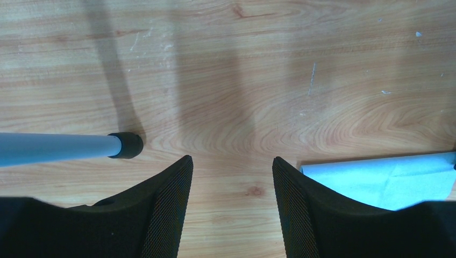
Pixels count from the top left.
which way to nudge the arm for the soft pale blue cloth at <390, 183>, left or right right
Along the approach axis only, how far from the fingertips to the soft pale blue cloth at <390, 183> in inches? 0.6 inches
